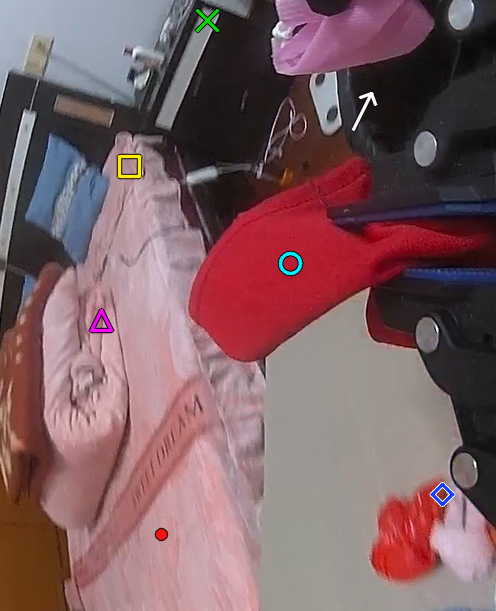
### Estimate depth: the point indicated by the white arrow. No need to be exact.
0.40 meters

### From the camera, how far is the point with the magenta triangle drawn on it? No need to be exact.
1.35 meters

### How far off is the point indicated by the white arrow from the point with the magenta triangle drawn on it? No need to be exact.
1.15 meters

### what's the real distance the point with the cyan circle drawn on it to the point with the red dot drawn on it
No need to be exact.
0.92 meters

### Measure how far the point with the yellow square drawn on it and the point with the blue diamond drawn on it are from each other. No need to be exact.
1.51 meters

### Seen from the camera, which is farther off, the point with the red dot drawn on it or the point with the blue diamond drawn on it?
the point with the red dot drawn on it

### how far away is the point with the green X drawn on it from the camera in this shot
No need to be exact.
1.23 meters

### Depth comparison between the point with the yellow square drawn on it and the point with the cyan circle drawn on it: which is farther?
the point with the yellow square drawn on it

